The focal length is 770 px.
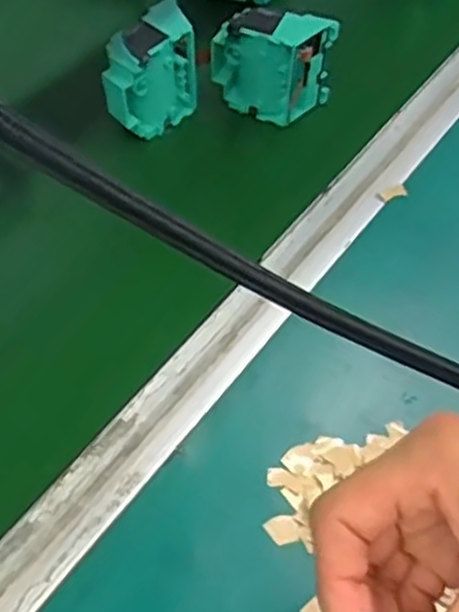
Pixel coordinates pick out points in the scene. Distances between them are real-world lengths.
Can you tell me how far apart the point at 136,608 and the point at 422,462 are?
21.2 centimetres

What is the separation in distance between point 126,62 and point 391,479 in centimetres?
36.6

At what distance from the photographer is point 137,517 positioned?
0.398 metres

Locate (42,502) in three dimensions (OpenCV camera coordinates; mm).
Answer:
(-96, 101, 400)

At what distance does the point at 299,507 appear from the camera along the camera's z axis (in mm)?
401

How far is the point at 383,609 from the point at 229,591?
152 millimetres

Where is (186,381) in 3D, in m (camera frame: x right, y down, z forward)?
(-0.024, 0.043, 0.442)

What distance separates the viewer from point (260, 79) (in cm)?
54.8

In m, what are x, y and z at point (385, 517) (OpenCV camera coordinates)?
(0.047, 0.063, 0.229)

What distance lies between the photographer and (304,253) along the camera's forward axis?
1.659 feet

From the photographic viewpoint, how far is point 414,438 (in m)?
0.229

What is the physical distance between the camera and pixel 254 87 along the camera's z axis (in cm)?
55.7

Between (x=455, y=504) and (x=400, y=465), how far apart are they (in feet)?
0.061

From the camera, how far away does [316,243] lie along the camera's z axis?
509mm

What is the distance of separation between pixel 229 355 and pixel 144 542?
0.115m

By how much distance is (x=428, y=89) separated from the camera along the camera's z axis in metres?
0.577

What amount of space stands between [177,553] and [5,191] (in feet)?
0.933

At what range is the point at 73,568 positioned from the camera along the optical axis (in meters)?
0.386
